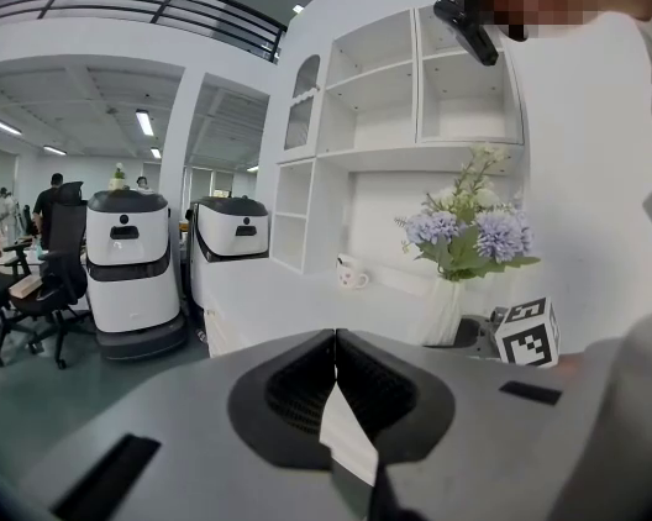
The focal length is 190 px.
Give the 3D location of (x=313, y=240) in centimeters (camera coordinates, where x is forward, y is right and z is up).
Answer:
(78.3, -5.5, 8.6)

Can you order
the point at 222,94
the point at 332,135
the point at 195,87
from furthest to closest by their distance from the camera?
the point at 222,94, the point at 195,87, the point at 332,135

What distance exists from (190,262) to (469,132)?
1.77 m

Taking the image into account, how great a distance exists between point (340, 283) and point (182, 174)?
1610 millimetres

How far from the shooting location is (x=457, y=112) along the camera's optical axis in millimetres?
477

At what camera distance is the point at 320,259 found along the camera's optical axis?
85.0 centimetres

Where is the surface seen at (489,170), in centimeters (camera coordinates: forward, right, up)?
(44.3, 53.3, 27.8)

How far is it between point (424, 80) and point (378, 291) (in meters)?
0.74

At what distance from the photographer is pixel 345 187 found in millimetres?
829

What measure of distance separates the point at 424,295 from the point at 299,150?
0.80 m

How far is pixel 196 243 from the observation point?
117.3 cm

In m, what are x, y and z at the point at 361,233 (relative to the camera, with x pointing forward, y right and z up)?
(0.916, 0.177, 0.132)

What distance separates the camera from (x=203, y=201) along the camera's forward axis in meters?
1.13

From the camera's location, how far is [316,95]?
0.61 metres

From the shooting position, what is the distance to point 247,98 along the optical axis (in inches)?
59.61

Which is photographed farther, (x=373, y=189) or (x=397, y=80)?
(x=373, y=189)

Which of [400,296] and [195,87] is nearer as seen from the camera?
[400,296]

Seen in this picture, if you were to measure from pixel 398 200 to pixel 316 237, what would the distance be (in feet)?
1.29

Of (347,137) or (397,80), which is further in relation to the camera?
(347,137)

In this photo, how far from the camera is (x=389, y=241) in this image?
2.657 ft

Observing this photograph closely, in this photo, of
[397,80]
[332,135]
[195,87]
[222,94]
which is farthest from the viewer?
[222,94]

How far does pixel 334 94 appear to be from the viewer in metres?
0.61

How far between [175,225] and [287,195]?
3.873 feet
